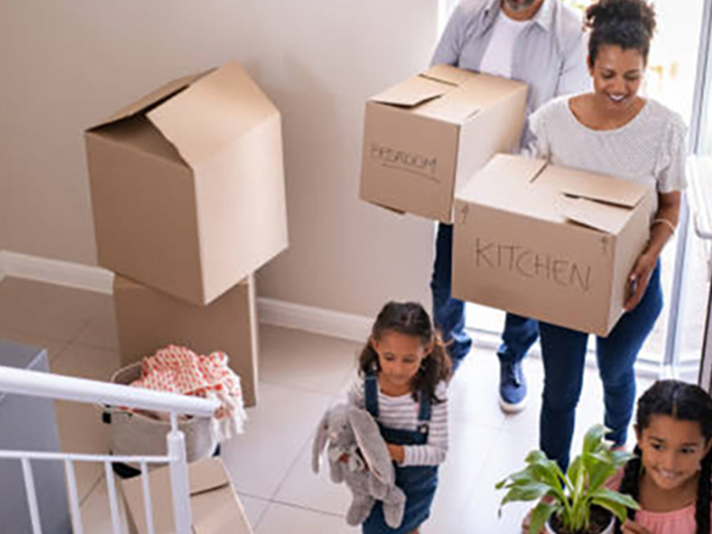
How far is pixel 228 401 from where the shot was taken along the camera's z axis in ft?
10.7

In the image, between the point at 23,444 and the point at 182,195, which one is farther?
the point at 182,195

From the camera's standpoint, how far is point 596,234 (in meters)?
2.48

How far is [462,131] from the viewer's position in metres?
2.85

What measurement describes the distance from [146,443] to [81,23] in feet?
4.40

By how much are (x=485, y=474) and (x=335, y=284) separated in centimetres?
87

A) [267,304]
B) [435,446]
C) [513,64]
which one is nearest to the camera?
[435,446]

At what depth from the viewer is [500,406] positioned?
11.7ft

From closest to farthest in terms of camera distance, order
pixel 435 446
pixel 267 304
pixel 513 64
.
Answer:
pixel 435 446
pixel 513 64
pixel 267 304

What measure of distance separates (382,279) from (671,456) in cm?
182

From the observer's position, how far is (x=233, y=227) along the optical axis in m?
3.30

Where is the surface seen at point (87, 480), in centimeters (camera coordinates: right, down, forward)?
(-73, 58, 331)

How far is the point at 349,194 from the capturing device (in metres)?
3.68

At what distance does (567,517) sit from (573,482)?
66mm

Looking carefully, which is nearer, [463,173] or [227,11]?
[463,173]

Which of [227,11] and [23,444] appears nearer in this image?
[23,444]

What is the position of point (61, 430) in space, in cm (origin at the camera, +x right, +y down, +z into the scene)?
(-84, 47, 349)

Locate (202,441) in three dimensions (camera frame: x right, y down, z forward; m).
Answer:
(-0.40, 0.46, 3.18)

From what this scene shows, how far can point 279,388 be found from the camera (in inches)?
145

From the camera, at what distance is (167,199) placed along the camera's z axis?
3.18m

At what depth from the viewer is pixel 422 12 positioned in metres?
3.35

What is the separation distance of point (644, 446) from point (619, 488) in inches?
4.5

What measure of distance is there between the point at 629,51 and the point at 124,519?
1.68 meters
